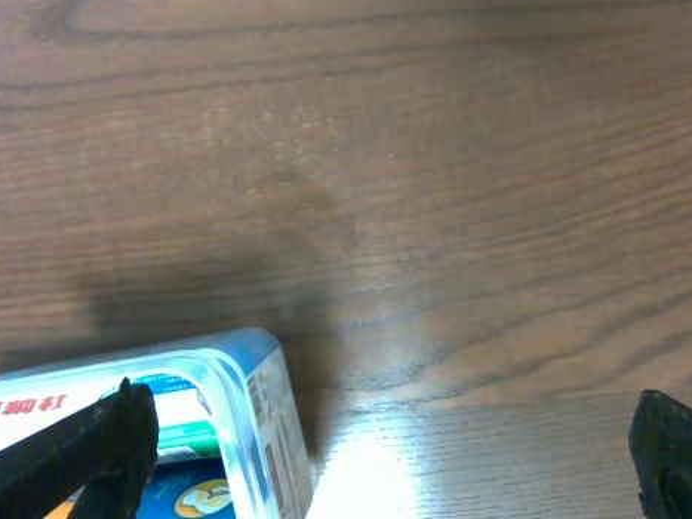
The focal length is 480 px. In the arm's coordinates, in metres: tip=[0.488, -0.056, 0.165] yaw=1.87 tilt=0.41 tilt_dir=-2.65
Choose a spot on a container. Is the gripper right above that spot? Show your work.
Container: at (214, 375)
Going straight down, the gripper lands at: (420, 306)
Error right in the picture ≈ -0.076 m
Error up in the picture ≈ -0.016 m
Picture right, in the arm's axes = (cos(yaw), sin(yaw)) = (cos(1.87), sin(1.87)) = (-0.295, 0.956)
Picture up, in the arm's axes = (-sin(yaw), cos(yaw)) = (-0.956, -0.295)
Move = error right × picture right + error up × picture up = -0.076 × (-0.295, 0.956) + (-0.016) × (-0.956, -0.295) = (0.038, -0.068) m
New position = tip + move = (0.488, -0.056) + (0.038, -0.068) = (0.526, -0.124) m
Distance to move = √(0.038² + (-0.068)²) = 0.078 m
Lined up (within 0.02 m)? 0.078 ≥ 0.02, so no
